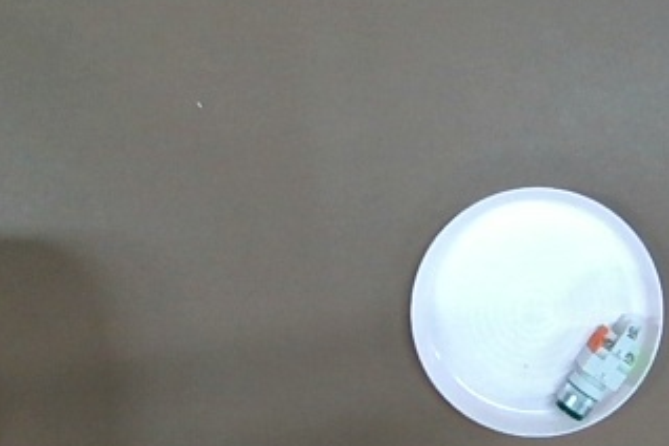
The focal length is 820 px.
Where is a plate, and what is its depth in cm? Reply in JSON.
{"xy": [535, 266], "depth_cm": 60.9}
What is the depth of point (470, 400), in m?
0.614
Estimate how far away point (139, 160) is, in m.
0.623
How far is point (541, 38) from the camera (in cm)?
59.8
